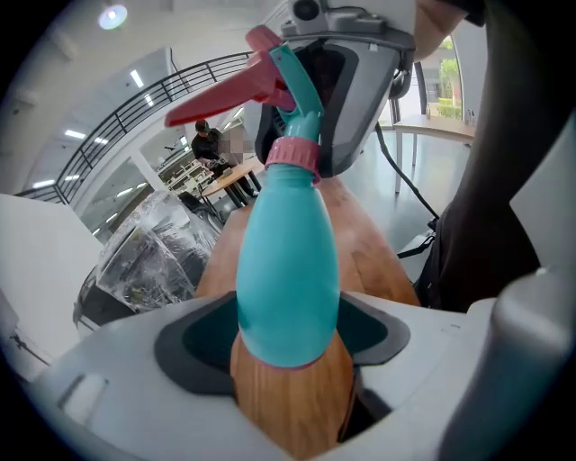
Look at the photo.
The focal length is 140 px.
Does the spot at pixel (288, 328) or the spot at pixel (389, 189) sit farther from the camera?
The spot at pixel (389, 189).
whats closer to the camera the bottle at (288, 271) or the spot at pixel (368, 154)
The bottle at (288, 271).
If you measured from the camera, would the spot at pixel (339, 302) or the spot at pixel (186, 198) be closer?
The spot at pixel (339, 302).
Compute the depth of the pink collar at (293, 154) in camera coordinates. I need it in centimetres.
About 5.9 cm.
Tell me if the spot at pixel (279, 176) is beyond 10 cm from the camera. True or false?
False.
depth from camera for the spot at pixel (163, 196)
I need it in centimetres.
About 52.5 cm.
